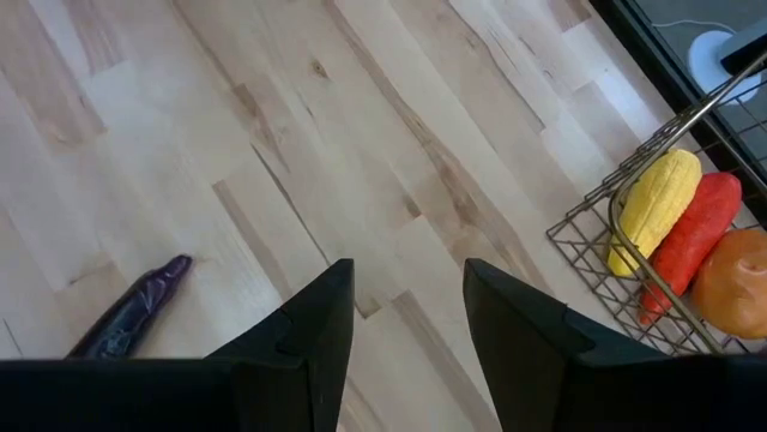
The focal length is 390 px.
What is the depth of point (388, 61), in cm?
34.9
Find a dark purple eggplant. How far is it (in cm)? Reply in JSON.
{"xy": [110, 341], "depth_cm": 25.1}
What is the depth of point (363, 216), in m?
0.319
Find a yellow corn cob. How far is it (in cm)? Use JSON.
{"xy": [662, 193], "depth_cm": 31.4}
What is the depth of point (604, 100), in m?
0.371
